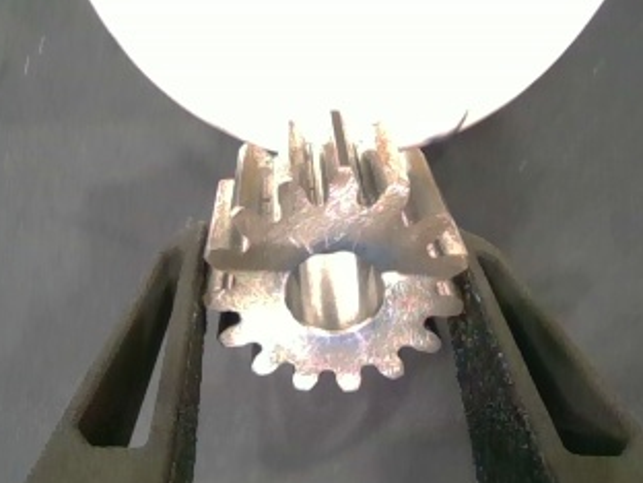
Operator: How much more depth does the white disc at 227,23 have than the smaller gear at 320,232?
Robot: Behind the smaller gear at 320,232, at a greater camera distance, sits the white disc at 227,23, by 0.062 metres.
